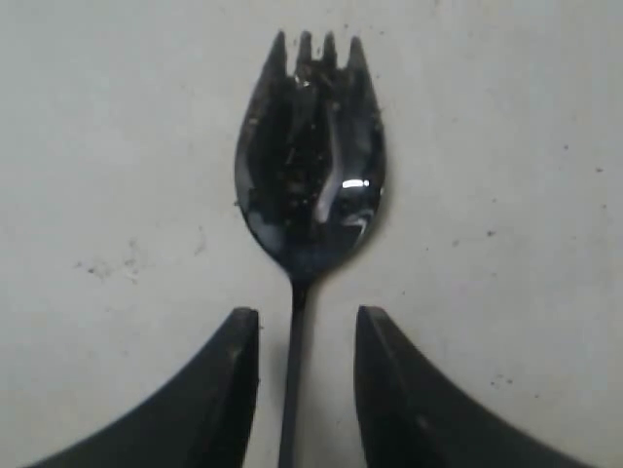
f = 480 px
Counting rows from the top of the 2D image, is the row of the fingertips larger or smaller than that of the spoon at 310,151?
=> The row number is larger for the fingertips.
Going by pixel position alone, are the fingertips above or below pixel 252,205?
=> The fingertips appear below pixel 252,205 in the shot.
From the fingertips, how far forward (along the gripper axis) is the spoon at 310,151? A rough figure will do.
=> 0.02 m more.
